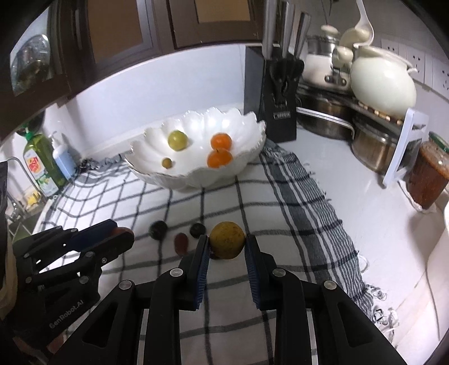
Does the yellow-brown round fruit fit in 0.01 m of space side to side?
Nope

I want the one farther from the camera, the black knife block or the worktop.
The black knife block

